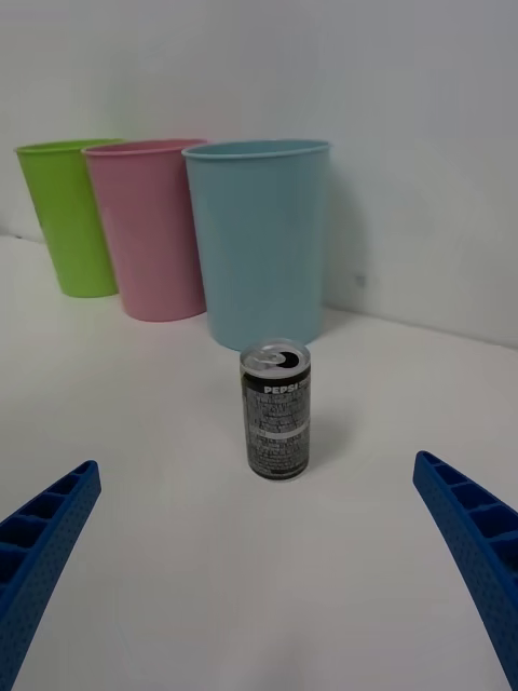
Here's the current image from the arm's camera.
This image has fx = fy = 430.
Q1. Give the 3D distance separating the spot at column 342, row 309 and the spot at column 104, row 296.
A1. 38.6 centimeters.

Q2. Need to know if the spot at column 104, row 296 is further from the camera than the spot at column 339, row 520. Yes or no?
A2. Yes.

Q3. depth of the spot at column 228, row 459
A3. 36.7 centimeters.

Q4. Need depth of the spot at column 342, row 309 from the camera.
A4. 61.1 centimeters.

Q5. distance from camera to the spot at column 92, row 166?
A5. 52.1 centimeters.

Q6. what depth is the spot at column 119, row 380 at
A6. 48.0 centimeters.

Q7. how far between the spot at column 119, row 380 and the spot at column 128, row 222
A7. 20.4 centimeters.

